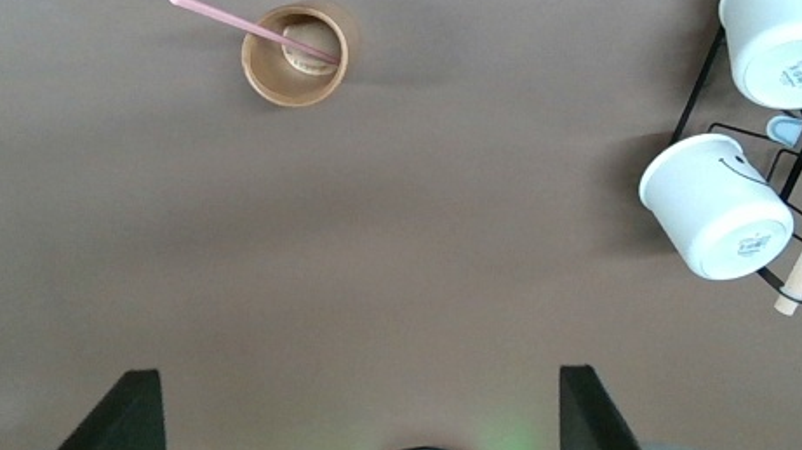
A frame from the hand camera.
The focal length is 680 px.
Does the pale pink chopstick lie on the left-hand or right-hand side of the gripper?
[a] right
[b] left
[b]
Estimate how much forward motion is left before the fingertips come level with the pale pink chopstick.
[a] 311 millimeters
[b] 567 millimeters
[a]
